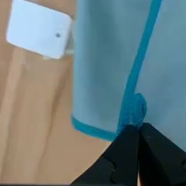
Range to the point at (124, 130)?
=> 10 cm
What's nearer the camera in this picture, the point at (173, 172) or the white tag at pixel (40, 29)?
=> the point at (173, 172)
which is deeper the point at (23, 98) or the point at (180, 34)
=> the point at (23, 98)
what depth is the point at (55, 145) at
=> 22 cm
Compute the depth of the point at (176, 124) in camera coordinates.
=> 19 cm
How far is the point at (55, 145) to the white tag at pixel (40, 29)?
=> 10 cm
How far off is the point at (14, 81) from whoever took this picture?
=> 21 cm
